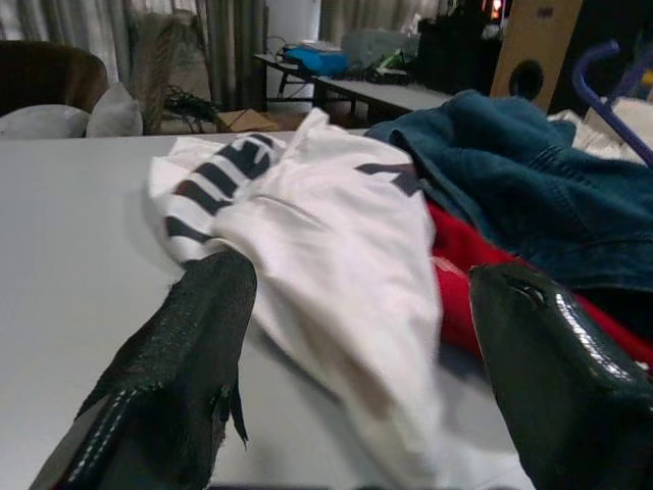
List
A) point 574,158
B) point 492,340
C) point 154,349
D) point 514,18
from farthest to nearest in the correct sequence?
point 514,18, point 574,158, point 492,340, point 154,349

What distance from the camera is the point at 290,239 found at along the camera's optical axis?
24.7cm

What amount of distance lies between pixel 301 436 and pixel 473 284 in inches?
5.79

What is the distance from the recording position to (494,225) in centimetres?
32.4

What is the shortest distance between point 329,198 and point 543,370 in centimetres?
22.3

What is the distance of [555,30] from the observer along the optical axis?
37.87 inches

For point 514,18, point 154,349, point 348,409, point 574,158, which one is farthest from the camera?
point 514,18

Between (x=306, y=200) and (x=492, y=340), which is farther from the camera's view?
(x=306, y=200)

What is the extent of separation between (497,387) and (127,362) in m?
0.074

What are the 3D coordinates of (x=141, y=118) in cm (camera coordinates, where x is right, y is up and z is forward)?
(-53.8, 36.9, 118.9)

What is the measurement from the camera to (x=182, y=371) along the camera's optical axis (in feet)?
0.200

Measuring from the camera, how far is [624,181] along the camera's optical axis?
1.008ft

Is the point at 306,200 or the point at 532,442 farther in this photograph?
the point at 306,200

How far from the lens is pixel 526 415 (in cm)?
7.6

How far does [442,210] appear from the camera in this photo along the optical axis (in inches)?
12.30

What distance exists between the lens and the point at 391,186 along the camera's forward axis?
29.7cm

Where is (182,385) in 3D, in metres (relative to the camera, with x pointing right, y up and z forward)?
(-0.021, -0.020, 0.061)

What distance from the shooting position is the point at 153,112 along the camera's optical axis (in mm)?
1203

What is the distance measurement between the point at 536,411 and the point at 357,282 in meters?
0.151

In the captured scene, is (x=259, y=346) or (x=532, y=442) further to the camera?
(x=259, y=346)

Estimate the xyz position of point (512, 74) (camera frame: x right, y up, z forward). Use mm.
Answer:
(481, 452, 1075)

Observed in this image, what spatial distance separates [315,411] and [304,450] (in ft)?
0.068

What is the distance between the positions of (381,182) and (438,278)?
0.090 meters
